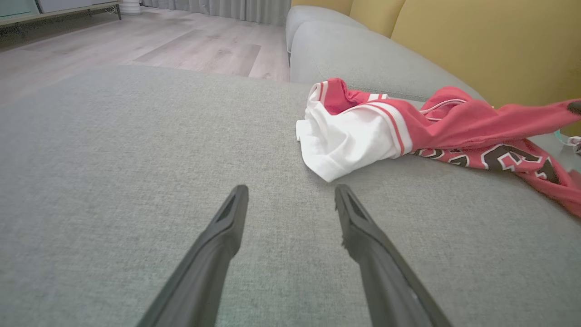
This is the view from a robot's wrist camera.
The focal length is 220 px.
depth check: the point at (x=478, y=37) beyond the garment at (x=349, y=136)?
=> Yes.
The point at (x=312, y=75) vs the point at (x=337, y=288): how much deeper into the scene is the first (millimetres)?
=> 499 millimetres.
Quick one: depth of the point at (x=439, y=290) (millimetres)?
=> 139 millimetres.
